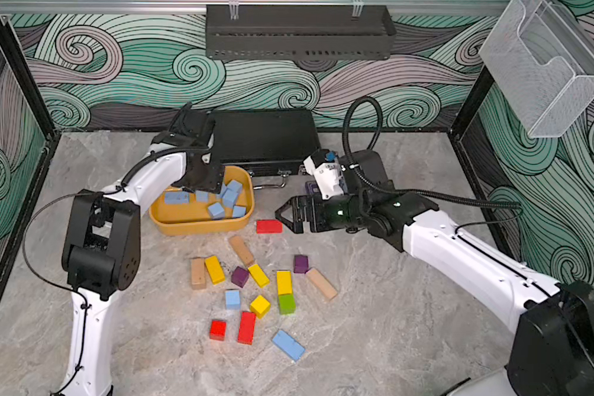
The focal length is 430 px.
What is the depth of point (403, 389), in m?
0.803
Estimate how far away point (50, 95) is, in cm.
118.2
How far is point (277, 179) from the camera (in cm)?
111.8
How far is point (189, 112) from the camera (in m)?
0.842
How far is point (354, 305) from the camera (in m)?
0.908
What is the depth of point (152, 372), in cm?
82.1
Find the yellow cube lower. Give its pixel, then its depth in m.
(260, 305), 0.884 m
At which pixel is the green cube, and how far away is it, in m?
(287, 305), 0.908 m
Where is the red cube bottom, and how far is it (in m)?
(218, 330), 0.867 m
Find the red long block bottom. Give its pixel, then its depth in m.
(247, 319), 0.886 m
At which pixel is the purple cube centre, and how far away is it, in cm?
(240, 276), 93.1 cm
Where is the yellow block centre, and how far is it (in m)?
(257, 274), 0.942 m
